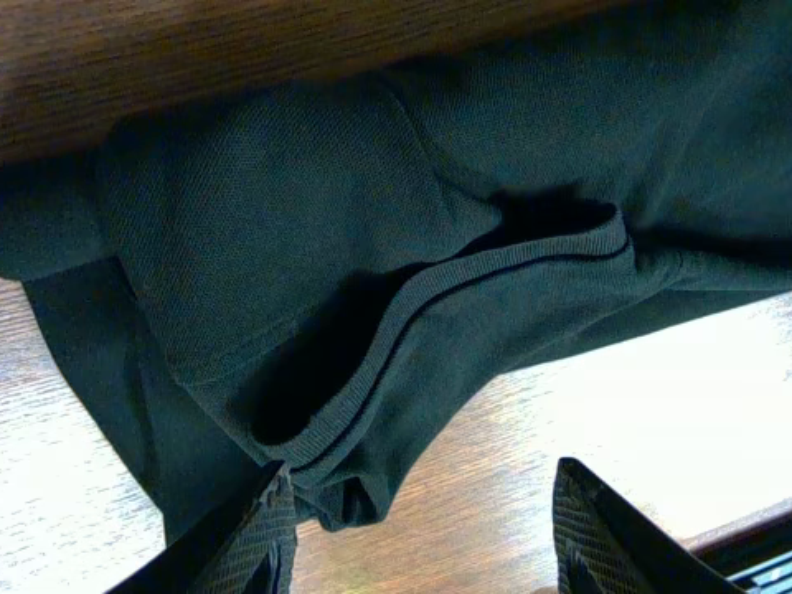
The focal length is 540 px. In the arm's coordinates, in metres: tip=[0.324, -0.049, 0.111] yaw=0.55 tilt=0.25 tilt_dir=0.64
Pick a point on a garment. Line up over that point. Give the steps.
Garment: pixel (317, 249)
Going straight down, the gripper lands at: (356, 290)
Gap right in the image ≈ -0.012 m
Gap up in the image ≈ 0.017 m
Image right, in the arm's axes = (cos(yaw), sin(yaw)) = (cos(0.55), sin(0.55)) = (0.853, 0.523)
Image up, in the arm's axes = (-sin(yaw), cos(yaw)) = (-0.523, 0.853)
Move = gap right × image right + gap up × image up = -0.012 × (0.853, 0.523) + 0.017 × (-0.523, 0.853) = (-0.019, 0.008) m
Goal = tip + move = (0.324, -0.049) + (-0.019, 0.008) = (0.305, -0.041) m
Length of the move = √((-0.019)² + 0.008²) = 0.021 m
Lined up before moving (within 0.02 m)? 0.021 ≥ 0.02, so no
